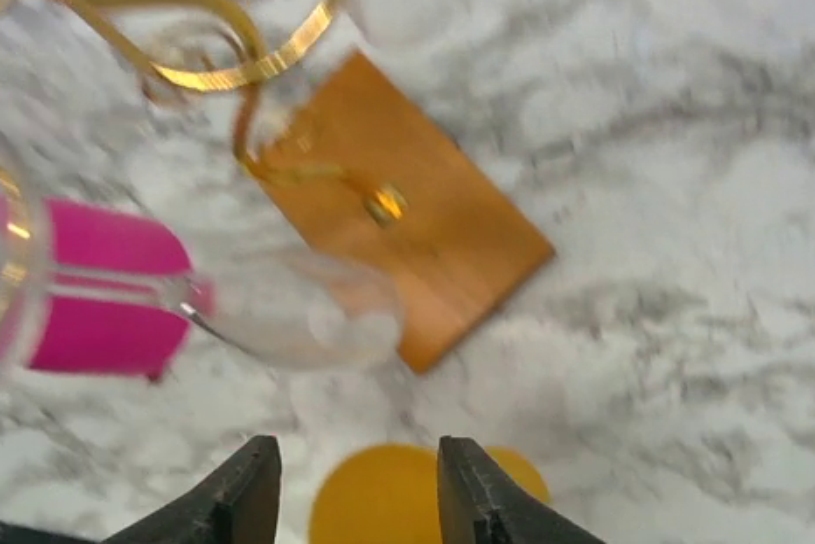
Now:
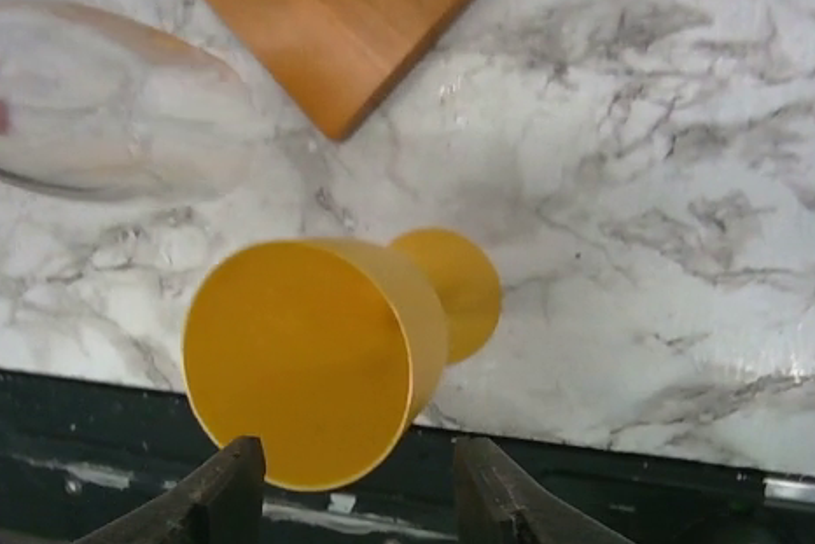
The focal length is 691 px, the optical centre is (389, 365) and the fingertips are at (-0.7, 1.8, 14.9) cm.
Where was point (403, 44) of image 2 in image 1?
[475, 308]
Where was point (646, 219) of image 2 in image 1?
[667, 447]
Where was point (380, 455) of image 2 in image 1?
out of view
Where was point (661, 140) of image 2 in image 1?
[676, 387]
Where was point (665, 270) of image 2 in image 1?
[685, 489]
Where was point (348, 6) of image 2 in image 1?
[436, 279]
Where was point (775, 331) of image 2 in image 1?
out of view
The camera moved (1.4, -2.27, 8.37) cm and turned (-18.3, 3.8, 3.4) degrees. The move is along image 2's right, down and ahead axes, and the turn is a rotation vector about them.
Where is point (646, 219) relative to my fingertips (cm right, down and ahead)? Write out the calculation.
Match in image 1: (667, 447)
Lens distortion: small
With the camera's turn undone = (667, 447) rotated by (18.3, -3.8, -3.4) degrees = (617, 209)
Shift in x = 617 - 646 = -29 px
Pixels from centre = 617 - 389 = 228 px
Depth = (focal length × move right - pixels from centre × move ahead) / shift = (691 × 1.4 - 228 × 8.37) / (-29) = (967.4 - 1908.36) / (-29) = -940.96 / (-29) = 32.4 cm
Right of the camera = (x - centre x) × depth / focal length = (646 - 389) × 32.4 / 691 = 12.1 cm
Down from the camera = (y - centre y) × depth / focal length = (219 - 365) × 32.4 / 691 = -6.8 cm
From the fingertips = (right, down, depth) - fingertips = (12.1, -6.8, 32.4) - (-0.7, 1.8, 14.9) = (12.8, -8.6, 17.5) cm
Between the fingers? no
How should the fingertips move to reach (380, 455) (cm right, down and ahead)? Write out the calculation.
Match in image 1: out of view, so can't triangulate
Depth by eye ≈ 21.1 cm
Right of the camera = (x - centre x) × depth / focal length = (380 - 389) × 21.1 / 691 = -0.3 cm
Down from the camera = (y - centre y) × depth / focal length = (455 - 365) × 21.1 / 691 = 2.7 cm
From the fingertips = (right, down, depth) - fingertips = (-0.3, 2.7, 21.1) - (-0.7, 1.8, 14.9) = (0.4, 0.9, 6.2) cm
Between the fingers? no
